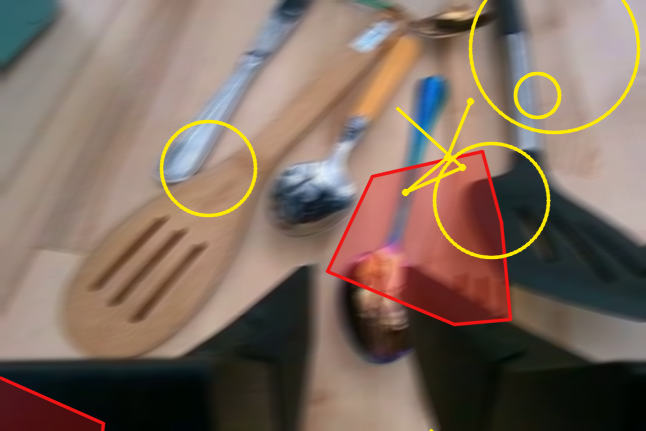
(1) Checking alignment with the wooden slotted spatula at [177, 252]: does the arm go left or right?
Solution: left
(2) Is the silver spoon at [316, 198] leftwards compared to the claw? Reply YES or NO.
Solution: YES
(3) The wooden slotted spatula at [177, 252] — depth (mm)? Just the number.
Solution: 183
